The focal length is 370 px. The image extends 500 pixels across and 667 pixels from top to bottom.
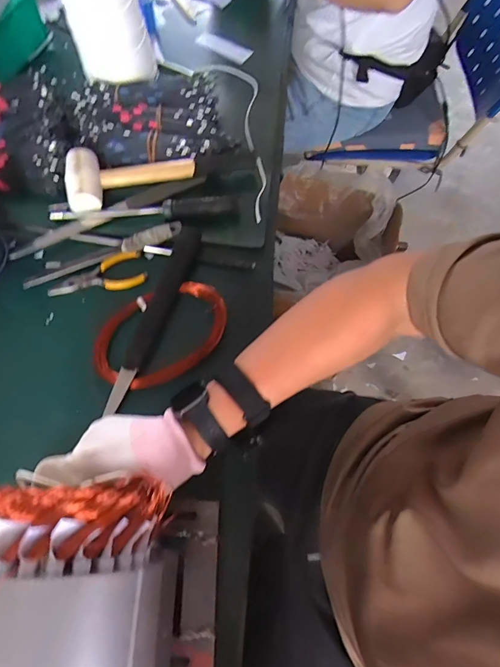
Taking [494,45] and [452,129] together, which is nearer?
[494,45]

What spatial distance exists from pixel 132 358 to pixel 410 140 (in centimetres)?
105.5

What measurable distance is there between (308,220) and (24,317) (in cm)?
79.1

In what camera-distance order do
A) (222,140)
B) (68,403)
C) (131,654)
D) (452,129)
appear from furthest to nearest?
(452,129) → (222,140) → (68,403) → (131,654)

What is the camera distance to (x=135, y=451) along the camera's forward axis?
0.304 meters

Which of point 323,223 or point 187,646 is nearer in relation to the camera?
point 187,646

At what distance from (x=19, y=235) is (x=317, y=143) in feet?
2.690

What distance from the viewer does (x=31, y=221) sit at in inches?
20.47

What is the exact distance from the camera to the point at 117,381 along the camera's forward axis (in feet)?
1.392

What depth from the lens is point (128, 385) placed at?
1.389 feet

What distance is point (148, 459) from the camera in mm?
304

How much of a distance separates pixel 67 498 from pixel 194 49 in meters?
0.778

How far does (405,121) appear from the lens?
103.4 cm

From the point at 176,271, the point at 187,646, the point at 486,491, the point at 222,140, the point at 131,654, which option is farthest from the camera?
the point at 222,140

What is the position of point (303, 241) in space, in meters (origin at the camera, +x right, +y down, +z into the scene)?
(0.160, -0.275, 1.125)

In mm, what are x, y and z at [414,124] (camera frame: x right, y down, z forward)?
(459, -583, 1045)

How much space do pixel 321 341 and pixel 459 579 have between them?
0.206m

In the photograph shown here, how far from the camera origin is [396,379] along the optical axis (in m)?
1.224

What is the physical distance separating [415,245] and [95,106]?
1348mm

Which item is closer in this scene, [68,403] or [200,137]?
[68,403]

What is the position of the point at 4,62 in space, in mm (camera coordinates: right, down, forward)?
(-422, -467, 644)

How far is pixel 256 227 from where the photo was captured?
514mm

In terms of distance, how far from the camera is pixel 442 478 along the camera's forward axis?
323 mm
